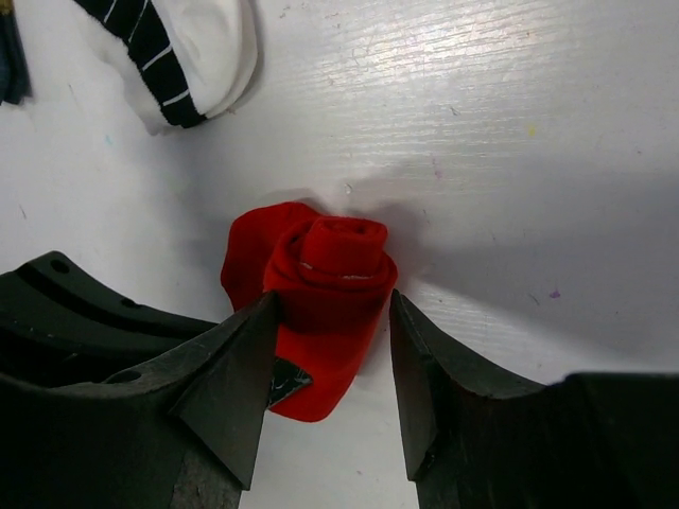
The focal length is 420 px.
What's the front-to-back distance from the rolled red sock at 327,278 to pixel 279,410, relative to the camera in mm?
Estimated 36 mm.
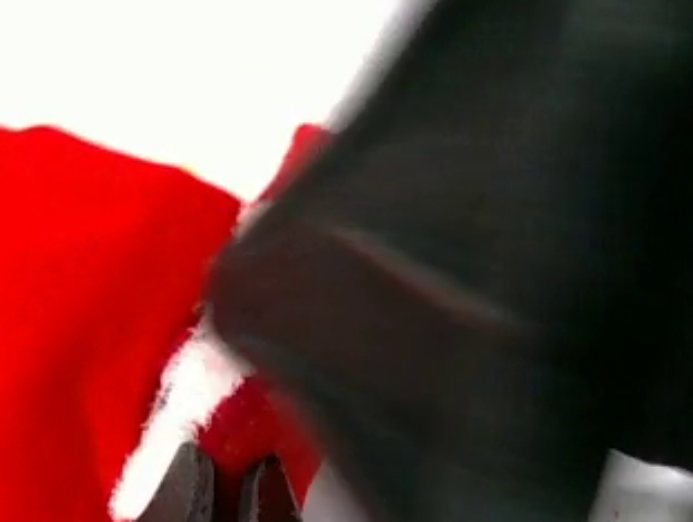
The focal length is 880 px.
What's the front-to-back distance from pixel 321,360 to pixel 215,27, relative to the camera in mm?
Estimated 71 mm.
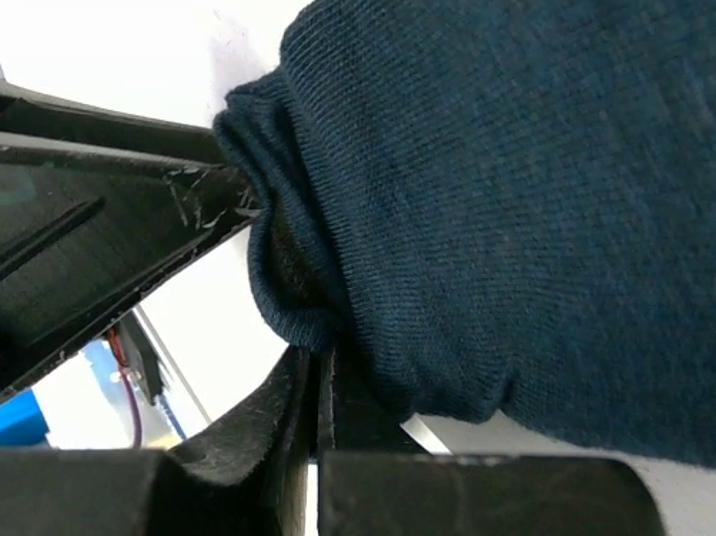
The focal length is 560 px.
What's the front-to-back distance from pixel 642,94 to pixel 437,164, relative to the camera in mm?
Estimated 29 mm.
